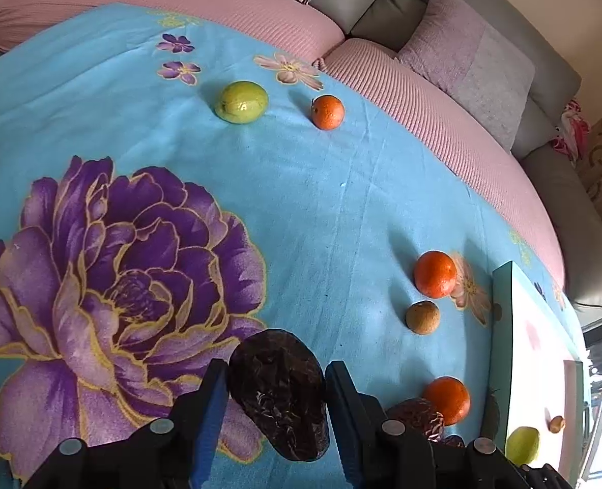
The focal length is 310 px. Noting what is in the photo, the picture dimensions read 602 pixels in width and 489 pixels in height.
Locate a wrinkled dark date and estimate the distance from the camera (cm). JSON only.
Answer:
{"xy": [279, 394], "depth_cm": 9.7}

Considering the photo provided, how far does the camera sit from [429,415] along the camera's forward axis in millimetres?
158

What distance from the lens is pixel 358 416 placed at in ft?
0.249

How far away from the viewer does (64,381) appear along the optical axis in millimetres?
100

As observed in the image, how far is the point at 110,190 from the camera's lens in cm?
15.7

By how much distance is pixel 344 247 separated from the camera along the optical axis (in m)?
0.225

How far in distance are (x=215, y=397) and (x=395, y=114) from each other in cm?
49.1

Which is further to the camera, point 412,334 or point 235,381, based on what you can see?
point 412,334

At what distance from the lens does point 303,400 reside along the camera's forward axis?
0.098 m

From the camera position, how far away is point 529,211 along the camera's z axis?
1.830 feet

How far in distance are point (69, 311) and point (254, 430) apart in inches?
4.28

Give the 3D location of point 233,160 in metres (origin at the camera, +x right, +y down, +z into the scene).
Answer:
(-0.048, -0.062, 0.219)

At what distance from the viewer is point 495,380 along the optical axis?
0.742 feet

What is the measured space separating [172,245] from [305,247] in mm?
86

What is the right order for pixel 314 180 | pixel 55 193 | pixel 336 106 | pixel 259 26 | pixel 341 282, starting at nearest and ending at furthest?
pixel 55 193 < pixel 341 282 < pixel 314 180 < pixel 336 106 < pixel 259 26

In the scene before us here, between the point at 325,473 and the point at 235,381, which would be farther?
the point at 325,473

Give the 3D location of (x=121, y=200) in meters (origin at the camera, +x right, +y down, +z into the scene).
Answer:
(-0.103, -0.029, 0.159)

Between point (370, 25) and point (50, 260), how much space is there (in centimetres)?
100.4
